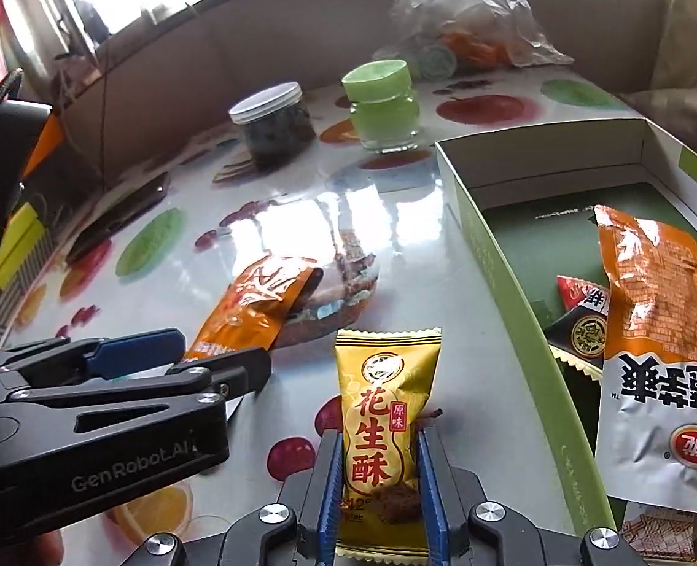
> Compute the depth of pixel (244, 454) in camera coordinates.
13.9 cm or so.
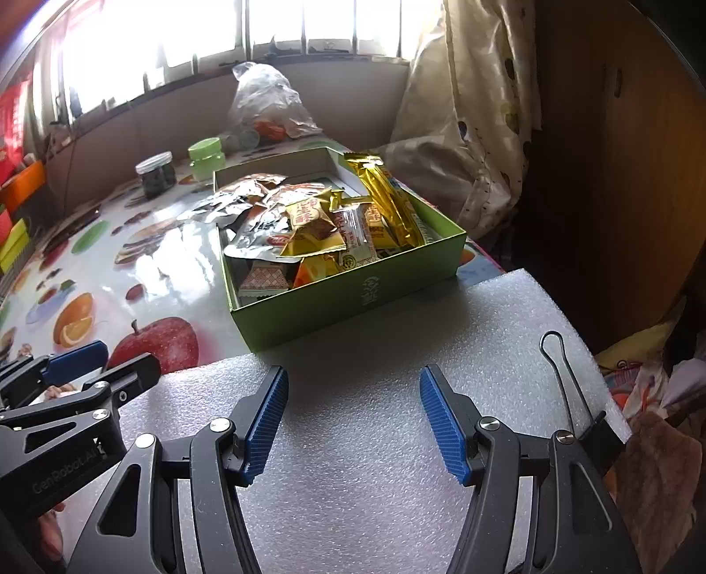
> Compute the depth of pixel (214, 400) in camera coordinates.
11.5 cm or so.
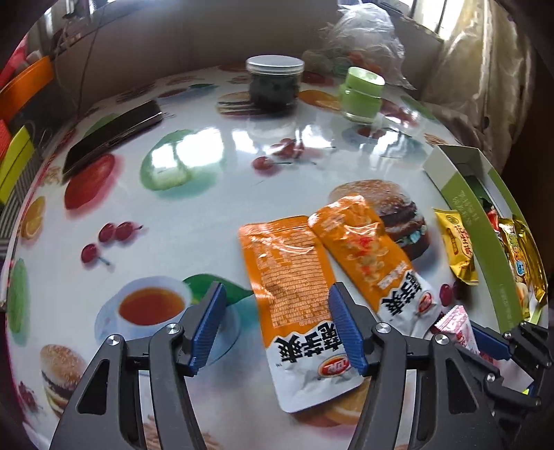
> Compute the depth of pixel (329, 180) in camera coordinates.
17.4 cm or so.
